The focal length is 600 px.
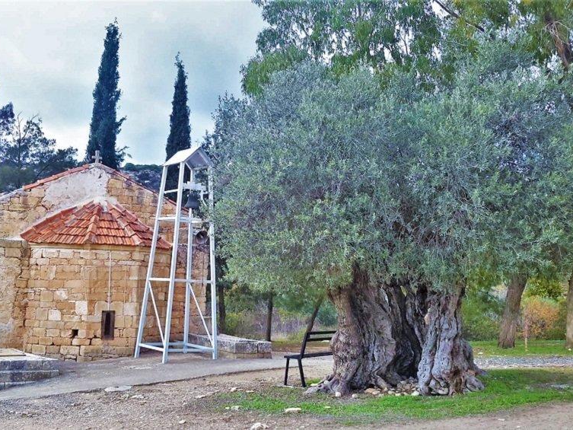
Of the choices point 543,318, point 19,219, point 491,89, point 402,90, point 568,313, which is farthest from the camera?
point 543,318

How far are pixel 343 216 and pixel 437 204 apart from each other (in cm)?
126

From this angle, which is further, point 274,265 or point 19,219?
point 19,219

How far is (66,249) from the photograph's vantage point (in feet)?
47.9

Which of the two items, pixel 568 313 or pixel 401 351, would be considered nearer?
pixel 401 351

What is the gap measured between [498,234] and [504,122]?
165cm

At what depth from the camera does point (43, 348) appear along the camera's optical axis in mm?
14395

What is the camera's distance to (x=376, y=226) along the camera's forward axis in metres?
8.24

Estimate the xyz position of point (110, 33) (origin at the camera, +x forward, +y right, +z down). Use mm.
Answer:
(33318, -9876, -10218)

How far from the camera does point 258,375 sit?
1163 centimetres

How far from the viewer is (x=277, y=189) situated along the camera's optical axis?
8.25 m

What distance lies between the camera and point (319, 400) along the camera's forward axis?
8.79 m

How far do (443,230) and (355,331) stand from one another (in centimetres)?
249

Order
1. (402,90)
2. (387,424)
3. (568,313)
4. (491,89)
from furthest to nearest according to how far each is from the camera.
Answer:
(568,313), (402,90), (491,89), (387,424)

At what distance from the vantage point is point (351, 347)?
31.1 ft

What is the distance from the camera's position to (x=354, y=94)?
898cm

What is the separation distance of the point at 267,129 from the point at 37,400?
5598 mm

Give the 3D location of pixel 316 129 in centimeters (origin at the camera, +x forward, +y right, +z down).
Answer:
(821, 42, -118)

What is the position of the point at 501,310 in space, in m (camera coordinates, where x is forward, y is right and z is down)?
(24.51, 8.74, 3.87)

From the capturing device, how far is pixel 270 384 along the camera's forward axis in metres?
10.4

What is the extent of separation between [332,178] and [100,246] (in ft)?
27.6

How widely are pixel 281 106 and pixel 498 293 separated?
24.7m

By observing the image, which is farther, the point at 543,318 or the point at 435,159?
the point at 543,318
